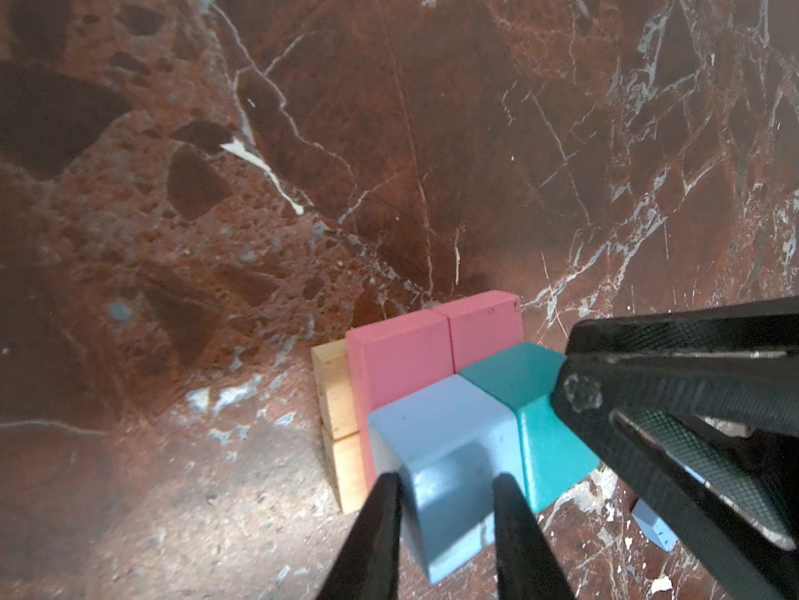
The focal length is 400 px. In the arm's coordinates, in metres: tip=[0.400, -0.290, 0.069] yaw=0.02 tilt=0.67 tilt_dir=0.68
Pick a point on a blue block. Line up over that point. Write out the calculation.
Blue block: at (445, 433)
Where the gripper would land: (449, 501)
Error right in the image ≈ 0.000 m
Error up in the image ≈ 0.015 m
Image right, in the arm's axes = (cos(yaw), sin(yaw)) = (cos(0.02), sin(0.02)) = (1.000, 0.020)
Image up, in the arm's axes = (-sin(yaw), cos(yaw)) = (-0.020, 1.000)
Move = error right × image right + error up × image up = 0.000 × (1.000, 0.020) + 0.015 × (-0.020, 1.000) = (0.000, 0.015) m
Target = tip + move = (0.400, -0.290) + (0.000, 0.015) = (0.400, -0.275) m
Length of the move = √(0.000² + 0.015²) = 0.015 m
Lined up to begin with (within 0.02 m)? 0.015 < 0.02, so yes
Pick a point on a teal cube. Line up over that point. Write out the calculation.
Teal cube: at (515, 374)
Where the gripper would land: (449, 501)
Error right in the image ≈ 0.029 m
Error up in the image ≈ 0.020 m
Image right, in the arm's axes = (cos(yaw), sin(yaw)) = (cos(0.02), sin(0.02)) = (1.000, 0.020)
Image up, in the arm's axes = (-sin(yaw), cos(yaw)) = (-0.020, 1.000)
Move = error right × image right + error up × image up = 0.029 × (1.000, 0.020) + 0.020 × (-0.020, 1.000) = (0.029, 0.021) m
Target = tip + move = (0.400, -0.290) + (0.029, 0.021) = (0.429, -0.269) m
Length of the move = √(0.029² + 0.021²) = 0.036 m
Lined up to begin with (within 0.02 m)? 0.036 ≥ 0.02, so no
